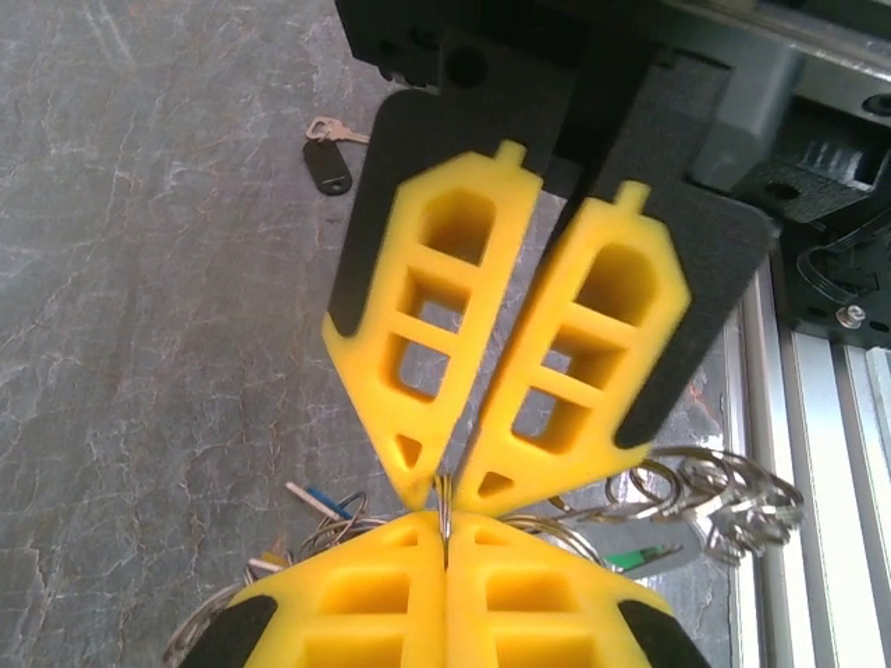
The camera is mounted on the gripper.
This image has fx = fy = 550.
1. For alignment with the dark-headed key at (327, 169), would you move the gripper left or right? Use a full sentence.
To line up with the dark-headed key at (327, 169), the gripper must shift left.
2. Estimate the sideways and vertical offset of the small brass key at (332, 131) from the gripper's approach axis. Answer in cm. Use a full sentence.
It's 7.6 centimetres to the left and 3.6 centimetres up in the gripper's frame.
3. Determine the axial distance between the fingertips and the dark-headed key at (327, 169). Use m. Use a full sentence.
The approach depth from the fingertips to the dark-headed key at (327, 169) is about 0.279 metres.
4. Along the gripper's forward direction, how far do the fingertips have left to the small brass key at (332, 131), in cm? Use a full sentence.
Ignoring sideways offset, the small brass key at (332, 131) is ahead of the fingertips along the approach axis by 31.0 centimetres.
